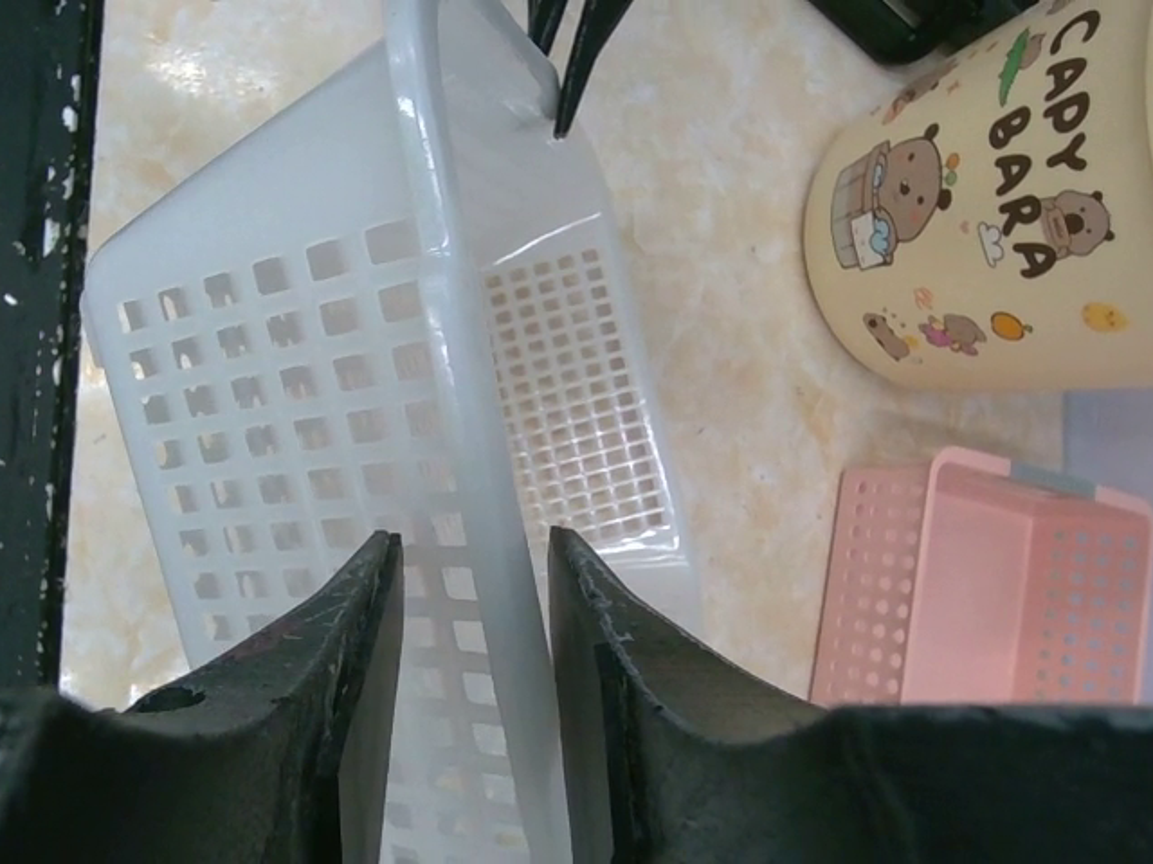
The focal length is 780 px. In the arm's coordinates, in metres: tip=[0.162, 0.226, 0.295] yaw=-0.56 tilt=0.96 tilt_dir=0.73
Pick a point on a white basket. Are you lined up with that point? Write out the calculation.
White basket: at (373, 269)
Where the gripper would land if lowered straight down: (478, 544)
Gap right in the image ≈ -0.021 m
Gap up in the image ≈ 0.051 m
Image right, in the arm's axes = (cos(yaw), sin(yaw)) = (cos(-0.56), sin(-0.56)) = (0.847, -0.531)
Image up, in the arm's axes = (-sin(yaw), cos(yaw)) = (0.531, 0.847)
Move = gap right × image right + gap up × image up = -0.021 × (0.847, -0.531) + 0.051 × (0.531, 0.847) = (0.009, 0.054) m
New position = tip + move = (0.162, 0.226) + (0.009, 0.054) = (0.171, 0.280) m
Length of the move = √(0.009² + 0.054²) = 0.055 m
Lined up (within 0.02 m)? 0.055 ≥ 0.02, so no
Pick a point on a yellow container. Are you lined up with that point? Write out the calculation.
Yellow container: at (1036, 198)
Where the gripper would land if lowered straight down: (478, 544)
Gap right in the image ≈ 0.318 m
Gap up in the image ≈ 0.142 m
Image right, in the arm's axes = (cos(yaw), sin(yaw)) = (cos(-0.56), sin(-0.56)) = (0.847, -0.531)
Image up, in the arm's axes = (-sin(yaw), cos(yaw)) = (0.531, 0.847)
Move = gap right × image right + gap up × image up = 0.318 × (0.847, -0.531) + 0.142 × (0.531, 0.847) = (0.345, -0.049) m
New position = tip + move = (0.162, 0.226) + (0.345, -0.049) = (0.507, 0.177) m
Length of the move = √(0.345² + (-0.049)²) = 0.348 m
Lined up (within 0.02 m)? 0.348 ≥ 0.02, so no
